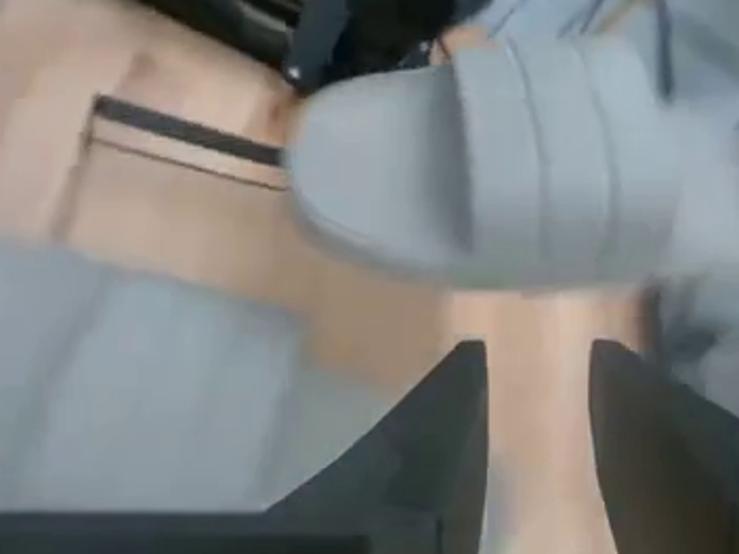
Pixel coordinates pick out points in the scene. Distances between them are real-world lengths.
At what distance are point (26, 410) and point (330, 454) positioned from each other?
183 mm

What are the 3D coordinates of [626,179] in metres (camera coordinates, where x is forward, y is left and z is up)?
(0.228, -0.091, 0.034)

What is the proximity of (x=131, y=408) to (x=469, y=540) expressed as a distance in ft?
1.31

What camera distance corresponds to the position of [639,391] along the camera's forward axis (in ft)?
0.27

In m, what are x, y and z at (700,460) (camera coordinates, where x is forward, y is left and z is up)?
(0.064, -0.033, -0.018)

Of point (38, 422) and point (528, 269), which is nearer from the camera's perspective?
point (528, 269)

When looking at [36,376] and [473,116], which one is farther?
[36,376]

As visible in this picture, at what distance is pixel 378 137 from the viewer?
0.826 feet

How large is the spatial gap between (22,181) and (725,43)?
3078mm

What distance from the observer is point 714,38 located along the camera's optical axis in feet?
8.96

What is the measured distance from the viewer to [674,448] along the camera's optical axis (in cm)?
7.0

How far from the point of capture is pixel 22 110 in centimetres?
48.9

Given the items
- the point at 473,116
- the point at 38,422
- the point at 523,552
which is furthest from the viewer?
the point at 523,552

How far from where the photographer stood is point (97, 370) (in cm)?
44.6

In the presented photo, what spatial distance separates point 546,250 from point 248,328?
0.976ft

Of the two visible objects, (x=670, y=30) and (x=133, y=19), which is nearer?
(x=133, y=19)

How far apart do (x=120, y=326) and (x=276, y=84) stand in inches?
9.51

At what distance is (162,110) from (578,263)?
0.39 meters

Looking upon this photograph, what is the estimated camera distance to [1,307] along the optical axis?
0.44 m

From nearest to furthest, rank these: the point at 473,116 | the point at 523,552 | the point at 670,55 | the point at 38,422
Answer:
the point at 473,116, the point at 38,422, the point at 523,552, the point at 670,55

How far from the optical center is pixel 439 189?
0.808ft

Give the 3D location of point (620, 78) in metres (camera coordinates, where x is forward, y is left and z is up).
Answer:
(0.239, -0.094, 0.074)

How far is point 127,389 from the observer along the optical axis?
1.473ft
